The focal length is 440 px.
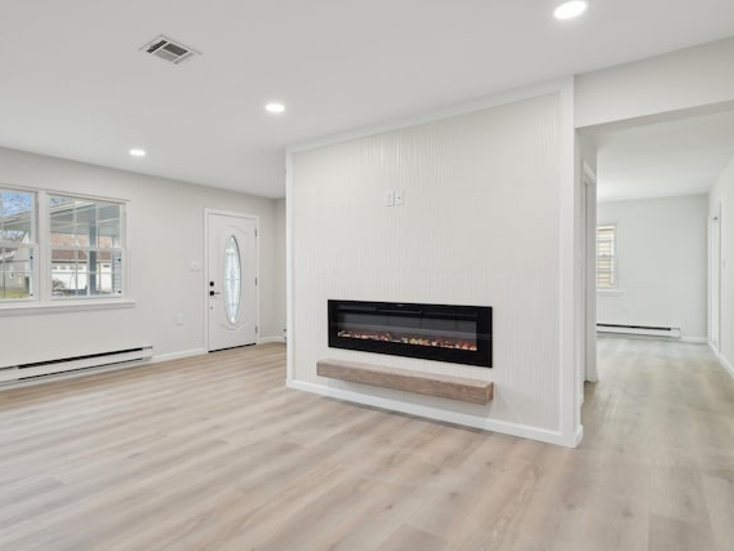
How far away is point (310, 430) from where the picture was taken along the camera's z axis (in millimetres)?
3194

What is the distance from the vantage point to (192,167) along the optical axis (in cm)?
519

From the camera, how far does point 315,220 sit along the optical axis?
165 inches

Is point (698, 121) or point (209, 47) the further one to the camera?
point (698, 121)

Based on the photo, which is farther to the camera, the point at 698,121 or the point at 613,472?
the point at 698,121

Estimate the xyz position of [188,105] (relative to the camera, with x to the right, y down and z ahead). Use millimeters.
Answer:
(-1344, -1283, 3291)

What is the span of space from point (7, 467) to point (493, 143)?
3.74 metres

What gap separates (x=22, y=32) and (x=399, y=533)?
3100 mm

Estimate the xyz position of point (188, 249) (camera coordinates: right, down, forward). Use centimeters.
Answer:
(-245, -35, 601)

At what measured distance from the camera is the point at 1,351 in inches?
166

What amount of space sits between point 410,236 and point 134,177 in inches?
150

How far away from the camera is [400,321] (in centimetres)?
371

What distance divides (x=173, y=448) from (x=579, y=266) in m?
3.17

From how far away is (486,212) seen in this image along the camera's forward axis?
3.26m

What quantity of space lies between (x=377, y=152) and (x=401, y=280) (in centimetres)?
111

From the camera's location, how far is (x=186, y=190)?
598 cm

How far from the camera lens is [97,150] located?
4.41 metres

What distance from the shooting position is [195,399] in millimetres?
3923

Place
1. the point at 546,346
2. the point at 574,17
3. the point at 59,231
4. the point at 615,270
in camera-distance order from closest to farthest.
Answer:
the point at 574,17 → the point at 546,346 → the point at 59,231 → the point at 615,270

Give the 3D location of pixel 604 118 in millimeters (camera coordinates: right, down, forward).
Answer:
(1485, -987, 2852)

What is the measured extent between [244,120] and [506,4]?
2.27m

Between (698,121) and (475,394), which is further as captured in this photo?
(698,121)

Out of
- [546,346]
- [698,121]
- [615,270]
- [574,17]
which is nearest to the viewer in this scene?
[574,17]
